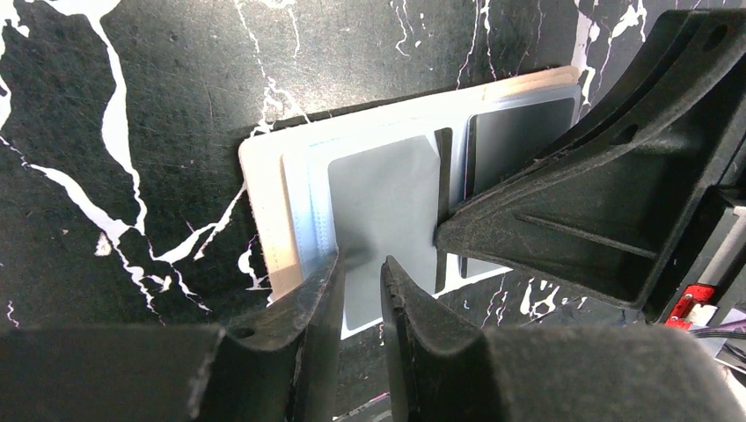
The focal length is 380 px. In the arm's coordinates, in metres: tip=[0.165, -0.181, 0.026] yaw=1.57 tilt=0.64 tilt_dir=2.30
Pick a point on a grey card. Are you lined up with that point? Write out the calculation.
Grey card: at (383, 212)
Going straight down, the gripper lands at: (351, 251)
Error right in the picture: about 0.014 m
Error up in the picture: about 0.014 m
Picture right, in the arm's axes = (cos(yaw), sin(yaw)) = (cos(1.57), sin(1.57)) = (0.001, 1.000)
Picture up, in the arm's axes = (-sin(yaw), cos(yaw)) = (-1.000, 0.001)
Move = error right * picture right + error up * picture up = 0.014 * (0.001, 1.000) + 0.014 * (-1.000, 0.001) = (-0.014, 0.014) m
Goal = tip + move = (0.165, -0.181) + (-0.014, 0.014) = (0.151, -0.167) m
Length of the move = sqrt((-0.014)^2 + 0.014^2) = 0.01980 m
Lined up (within 0.02 m)? 0.01980 < 0.02, so yes
